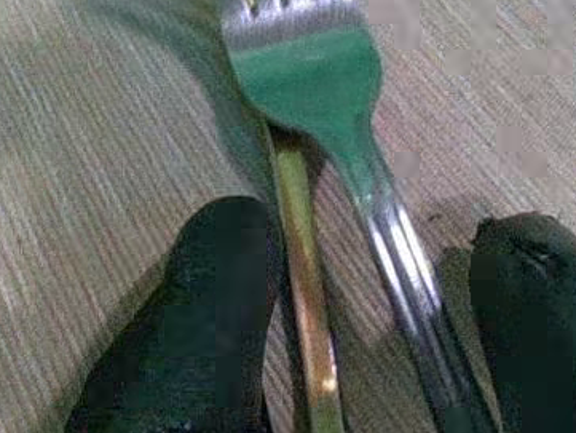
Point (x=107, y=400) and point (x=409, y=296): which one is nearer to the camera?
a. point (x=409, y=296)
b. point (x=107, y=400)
b. point (x=107, y=400)
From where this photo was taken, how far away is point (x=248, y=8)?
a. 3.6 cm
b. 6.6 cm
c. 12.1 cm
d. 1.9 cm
c. 12.1 cm
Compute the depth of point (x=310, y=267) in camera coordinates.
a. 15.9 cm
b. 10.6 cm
b. 10.6 cm
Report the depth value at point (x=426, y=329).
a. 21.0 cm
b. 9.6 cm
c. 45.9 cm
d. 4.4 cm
b. 9.6 cm
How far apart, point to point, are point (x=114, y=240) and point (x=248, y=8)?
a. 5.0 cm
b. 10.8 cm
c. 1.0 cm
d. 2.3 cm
a. 5.0 cm
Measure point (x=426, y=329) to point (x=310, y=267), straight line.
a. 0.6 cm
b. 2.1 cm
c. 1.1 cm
b. 2.1 cm
